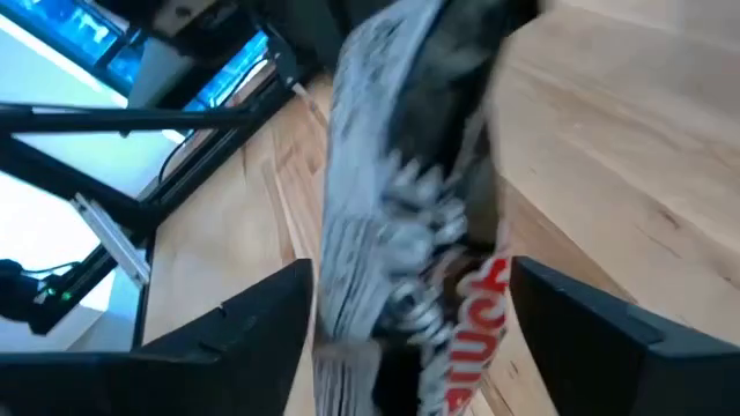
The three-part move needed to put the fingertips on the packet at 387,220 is 1 cm left, 3 cm up and 3 cm back.
